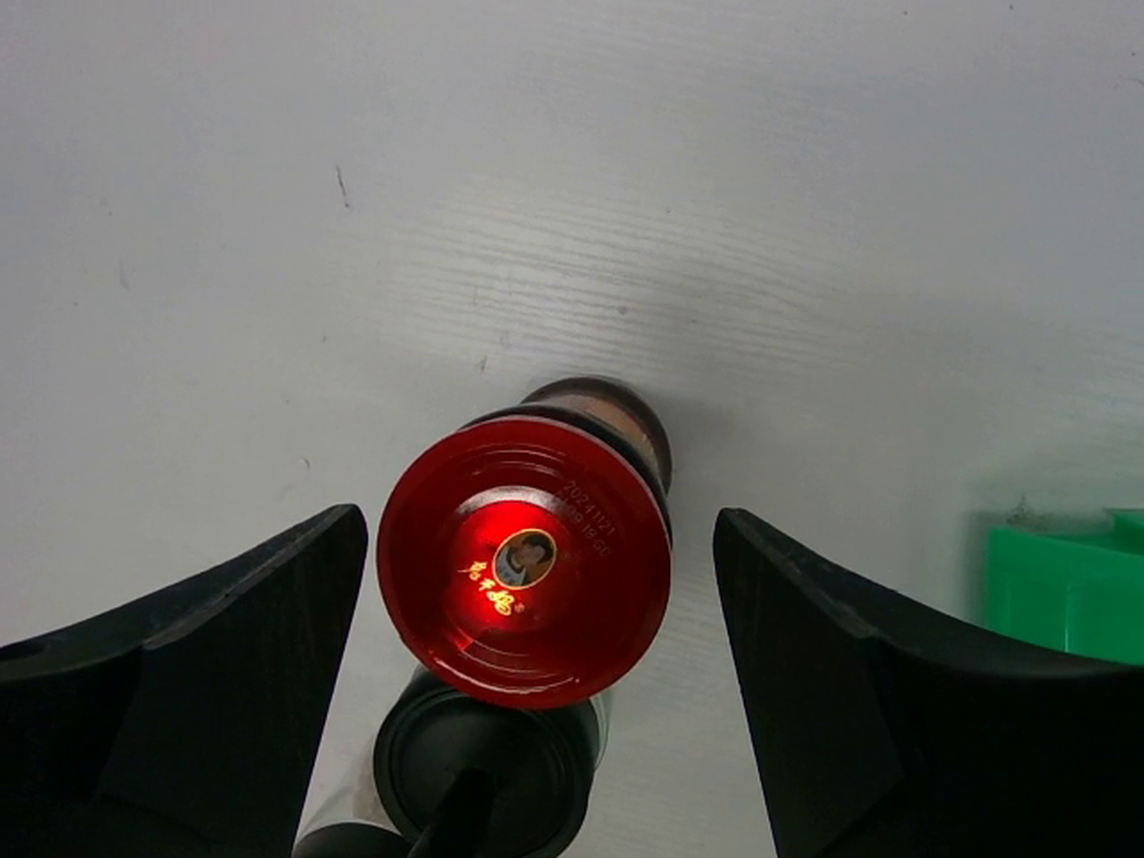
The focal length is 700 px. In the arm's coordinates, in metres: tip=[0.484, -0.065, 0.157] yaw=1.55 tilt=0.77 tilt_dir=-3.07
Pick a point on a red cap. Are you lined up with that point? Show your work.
Red cap: at (522, 560)
Going straight down, the gripper lands at: (539, 519)
Gap right in the image: about -0.003 m
Gap up in the image: about -0.008 m
Image right, in the arm's axes = (cos(yaw), sin(yaw)) = (cos(1.55), sin(1.55)) = (0.021, 1.000)
Image up, in the arm's axes = (-sin(yaw), cos(yaw)) = (-1.000, 0.021)
Move = gap right * image right + gap up * image up = -0.003 * (0.021, 1.000) + (-0.008) * (-1.000, 0.021) = (0.008, -0.003) m
Goal = tip + move = (0.484, -0.065) + (0.008, -0.003) = (0.492, -0.068) m
Length of the move = sqrt(0.008^2 + (-0.003)^2) = 0.009 m
Lined up (within 0.02 m)? 0.009 < 0.02, so yes
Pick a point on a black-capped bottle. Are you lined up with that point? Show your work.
Black-capped bottle: at (485, 771)
Going straight down, the gripper lands at: (539, 519)
Gap right in the image: about -0.018 m
Gap up in the image: about -0.074 m
Image right, in the arm's axes = (cos(yaw), sin(yaw)) = (cos(1.55), sin(1.55)) = (0.021, 1.000)
Image up, in the arm's axes = (-sin(yaw), cos(yaw)) = (-1.000, 0.021)
Move = gap right * image right + gap up * image up = -0.018 * (0.021, 1.000) + (-0.074) * (-1.000, 0.021) = (0.074, -0.020) m
Goal = tip + move = (0.484, -0.065) + (0.074, -0.020) = (0.558, -0.085) m
Length of the move = sqrt(0.074^2 + (-0.020)^2) = 0.077 m
Lined up (within 0.02 m)? 0.077 >= 0.02, so no
